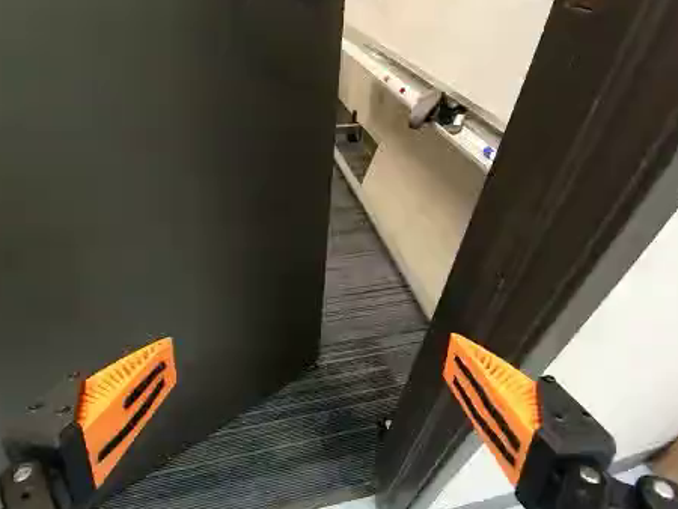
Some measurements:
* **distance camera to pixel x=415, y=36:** 41 inches.
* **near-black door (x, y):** x=80, y=158
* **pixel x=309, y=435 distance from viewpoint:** 38 inches.
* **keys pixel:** Can't see any keys.
